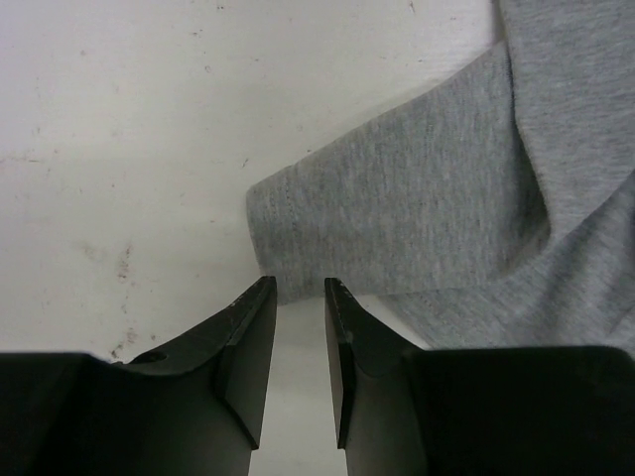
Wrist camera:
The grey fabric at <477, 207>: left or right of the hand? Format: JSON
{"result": "right"}

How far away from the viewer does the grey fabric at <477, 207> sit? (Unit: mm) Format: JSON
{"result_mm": 157}

